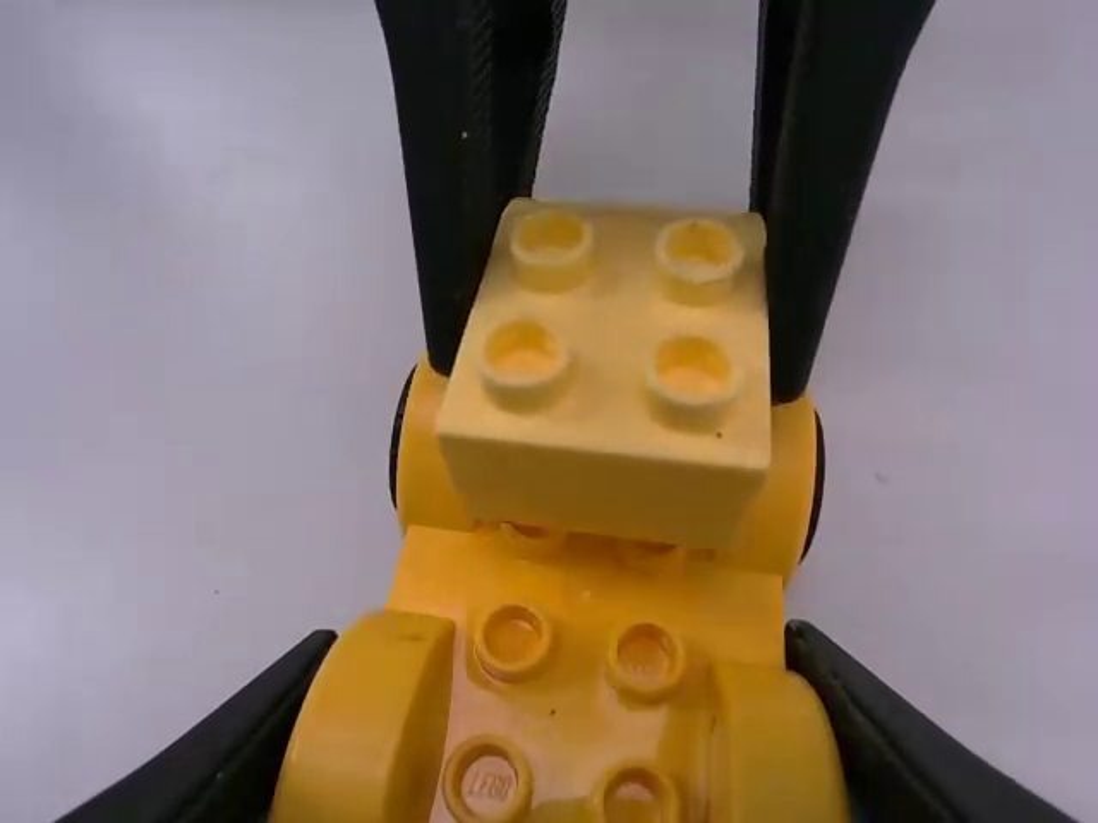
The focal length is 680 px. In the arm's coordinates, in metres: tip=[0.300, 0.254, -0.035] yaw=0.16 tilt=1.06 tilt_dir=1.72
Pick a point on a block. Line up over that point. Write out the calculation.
Block: at (604, 410)
Spot straight below the gripper: (555, 665)
Offset right in the picture ~ 0.004 m
Offset up in the picture ~ 0.014 m
Picture right, in the arm's axes = (cos(yaw), sin(yaw)) = (cos(0.16), sin(0.16)) = (0.987, 0.159)
Picture up, in the arm's axes = (-sin(yaw), cos(yaw)) = (-0.159, 0.987)
Move = offset right * picture right + offset up * picture up = 0.004 * (0.987, 0.159) + 0.014 * (-0.159, 0.987) = (0.002, 0.014) m
Goal = tip + move = (0.300, 0.254) + (0.002, 0.014) = (0.302, 0.268) m
Length of the move = sqrt(0.002**2 + 0.014**2) = 0.014 m
Lined up already (within 0.02 m)? 0.014 < 0.02, so yes
